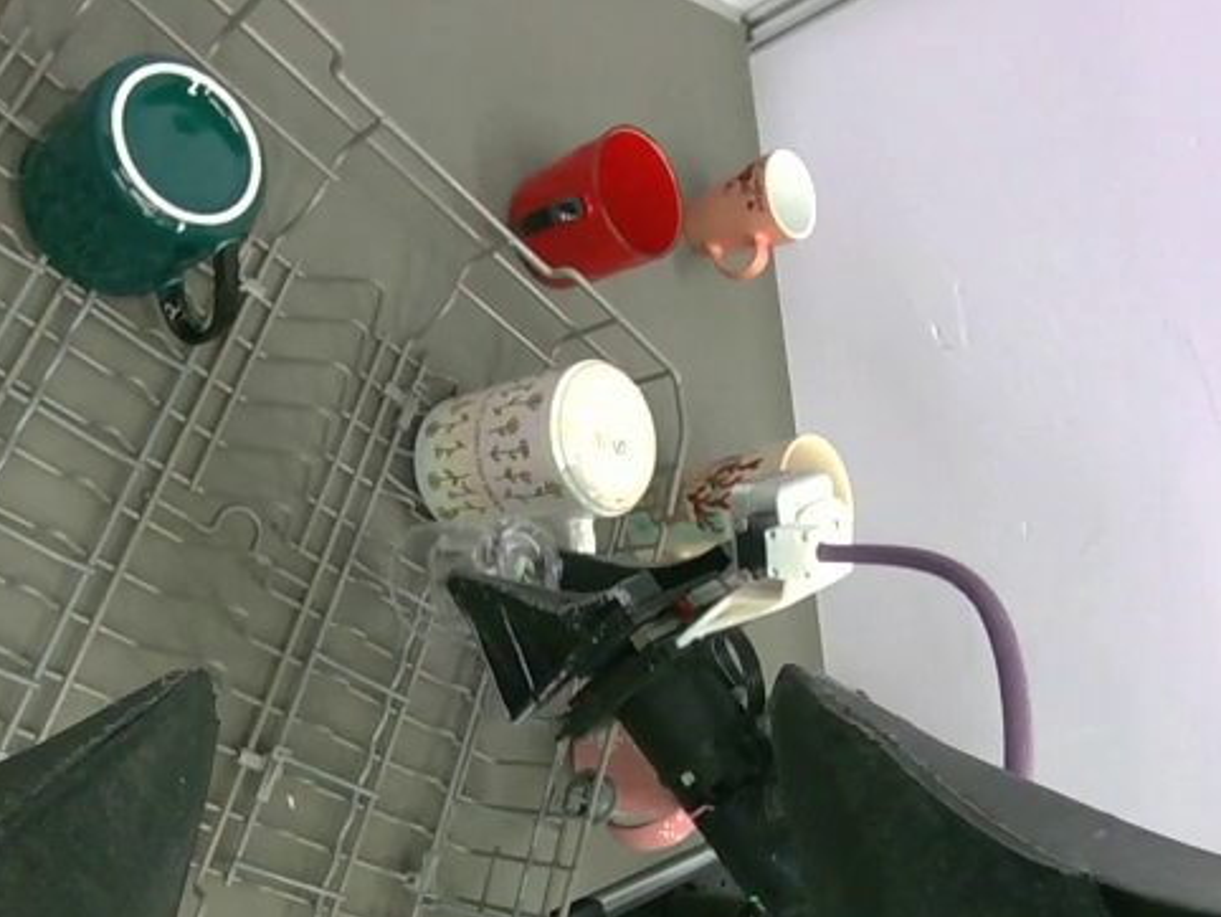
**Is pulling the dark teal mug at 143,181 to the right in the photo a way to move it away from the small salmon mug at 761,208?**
No.

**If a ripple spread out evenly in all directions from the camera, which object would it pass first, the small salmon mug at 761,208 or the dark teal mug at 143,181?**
The dark teal mug.

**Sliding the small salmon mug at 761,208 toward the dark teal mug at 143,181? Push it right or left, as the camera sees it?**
Left.

